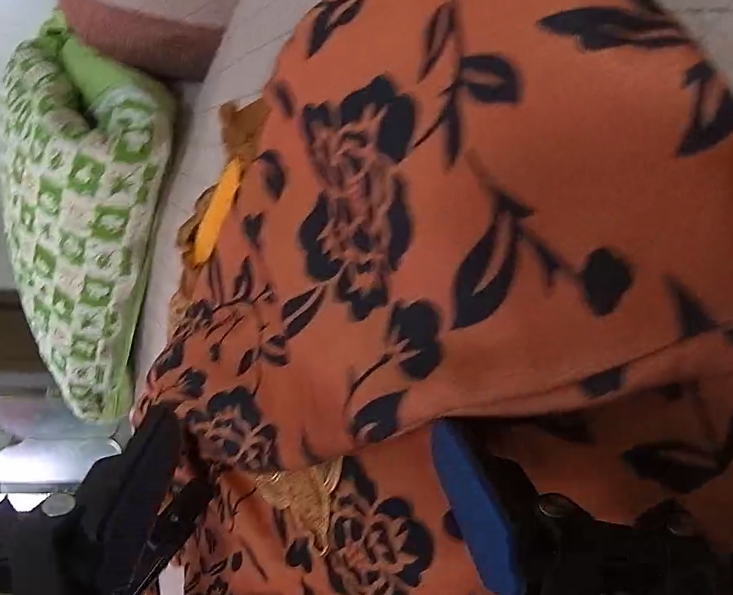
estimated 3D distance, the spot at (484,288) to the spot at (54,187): 45.4 cm.
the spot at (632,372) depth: 7.6 cm.
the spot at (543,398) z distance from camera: 9.3 cm.
